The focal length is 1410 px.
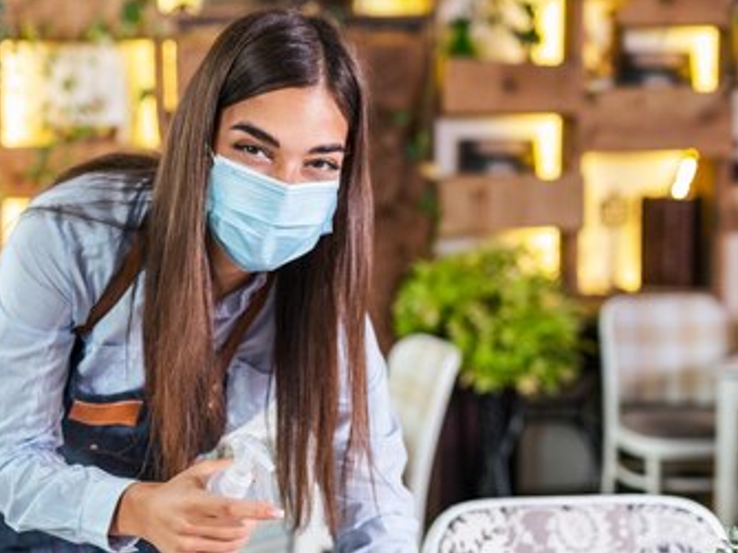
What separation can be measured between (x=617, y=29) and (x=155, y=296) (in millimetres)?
4250

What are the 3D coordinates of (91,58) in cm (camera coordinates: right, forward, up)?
(-101, 512, 79)

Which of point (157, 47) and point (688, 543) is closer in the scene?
point (688, 543)

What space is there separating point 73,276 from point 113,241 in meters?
0.06

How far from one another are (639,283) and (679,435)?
3.73ft

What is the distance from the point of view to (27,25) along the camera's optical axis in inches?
197

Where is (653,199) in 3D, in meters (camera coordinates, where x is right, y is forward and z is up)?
(1.10, 5.54, 0.30)

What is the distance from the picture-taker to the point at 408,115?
5148 millimetres

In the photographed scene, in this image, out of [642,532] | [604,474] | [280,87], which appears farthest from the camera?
[604,474]

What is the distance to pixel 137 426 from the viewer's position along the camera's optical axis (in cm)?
162

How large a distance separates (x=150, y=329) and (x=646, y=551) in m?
0.80

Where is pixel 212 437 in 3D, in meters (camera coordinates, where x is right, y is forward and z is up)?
(-0.18, 1.63, -0.19)

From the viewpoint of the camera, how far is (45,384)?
1.52 metres

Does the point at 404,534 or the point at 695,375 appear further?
the point at 695,375

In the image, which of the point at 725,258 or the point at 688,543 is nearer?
the point at 688,543

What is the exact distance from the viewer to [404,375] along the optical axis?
11.1 ft

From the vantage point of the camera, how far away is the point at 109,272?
156 cm

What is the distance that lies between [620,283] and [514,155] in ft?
2.31

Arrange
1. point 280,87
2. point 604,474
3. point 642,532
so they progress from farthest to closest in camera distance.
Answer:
1. point 604,474
2. point 642,532
3. point 280,87

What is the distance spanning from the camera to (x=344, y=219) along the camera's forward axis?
1.59 meters

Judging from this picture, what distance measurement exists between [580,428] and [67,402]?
3.89 m

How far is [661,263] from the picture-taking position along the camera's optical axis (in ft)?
18.1

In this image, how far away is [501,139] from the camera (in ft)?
17.8
